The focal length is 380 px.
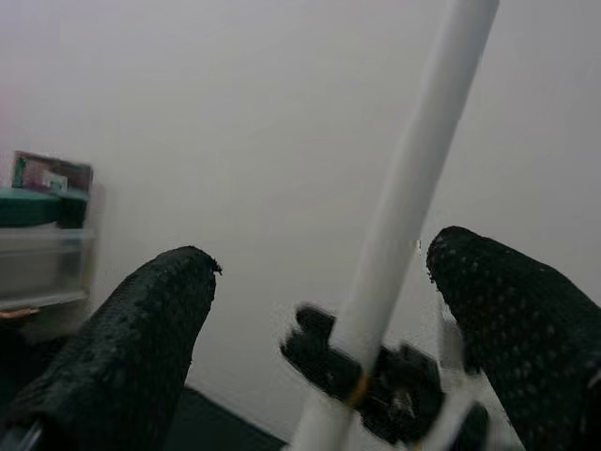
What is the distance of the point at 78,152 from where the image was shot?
857mm

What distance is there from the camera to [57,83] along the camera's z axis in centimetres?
87.7

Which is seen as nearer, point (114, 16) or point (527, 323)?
point (527, 323)

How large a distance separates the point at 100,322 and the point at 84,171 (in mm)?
884

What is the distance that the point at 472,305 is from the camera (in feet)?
0.270

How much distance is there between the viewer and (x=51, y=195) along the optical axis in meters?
0.840

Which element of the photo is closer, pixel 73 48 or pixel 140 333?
pixel 140 333

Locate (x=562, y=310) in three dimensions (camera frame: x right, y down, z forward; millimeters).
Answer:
(44, 15, 64)

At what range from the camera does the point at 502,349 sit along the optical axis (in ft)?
0.239

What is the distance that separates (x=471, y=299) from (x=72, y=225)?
36.48 inches

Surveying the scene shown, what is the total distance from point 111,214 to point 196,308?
83.3cm

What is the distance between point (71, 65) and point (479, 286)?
102.9cm

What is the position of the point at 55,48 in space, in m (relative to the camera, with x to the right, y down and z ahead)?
(-0.573, -0.406, 0.879)

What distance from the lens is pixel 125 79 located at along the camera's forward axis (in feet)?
2.643

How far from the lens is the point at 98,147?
834mm

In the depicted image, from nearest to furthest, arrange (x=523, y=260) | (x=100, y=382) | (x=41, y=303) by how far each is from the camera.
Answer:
(x=100, y=382), (x=523, y=260), (x=41, y=303)

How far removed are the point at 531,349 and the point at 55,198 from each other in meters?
0.967

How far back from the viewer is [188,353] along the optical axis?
0.260 feet

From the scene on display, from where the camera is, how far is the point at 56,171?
84.9 centimetres

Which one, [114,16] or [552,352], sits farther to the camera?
[114,16]

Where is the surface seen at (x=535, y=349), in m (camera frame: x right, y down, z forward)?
(0.040, 0.021, 0.065)

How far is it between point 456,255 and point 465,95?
0.379ft

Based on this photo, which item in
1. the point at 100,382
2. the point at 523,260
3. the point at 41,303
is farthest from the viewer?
the point at 41,303
